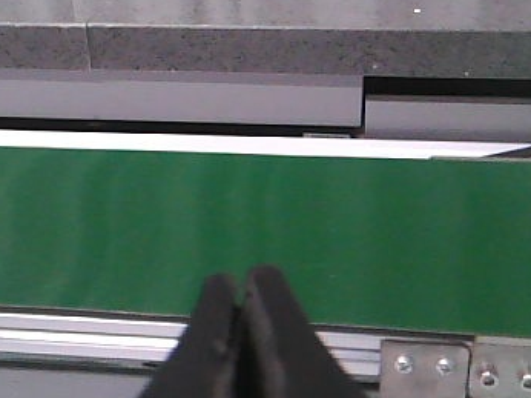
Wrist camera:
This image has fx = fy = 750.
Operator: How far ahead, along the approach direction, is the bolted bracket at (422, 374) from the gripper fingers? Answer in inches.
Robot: 5.7 in.
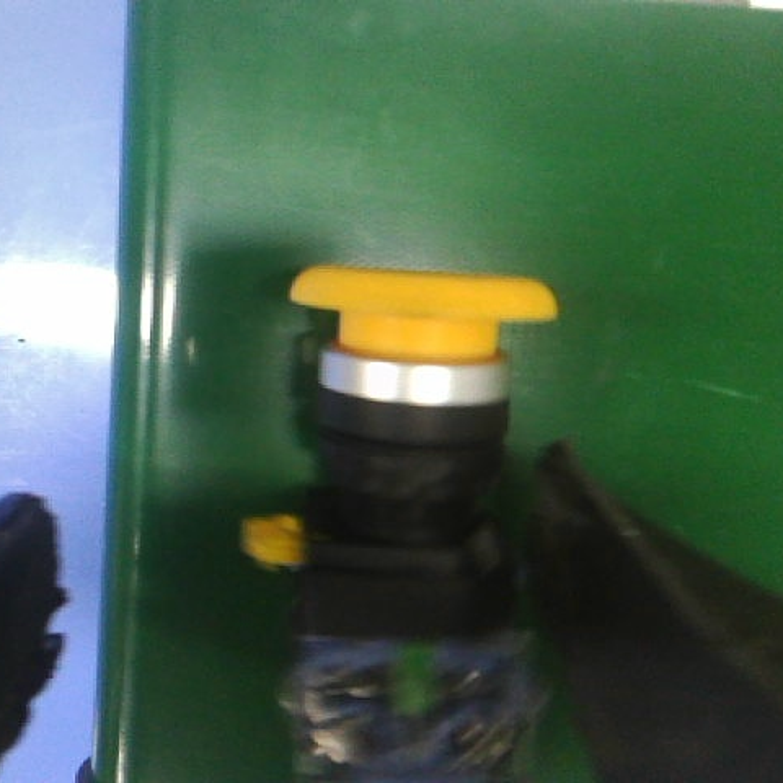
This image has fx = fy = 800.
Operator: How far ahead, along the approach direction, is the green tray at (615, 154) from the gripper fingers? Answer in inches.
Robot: 1.7 in.
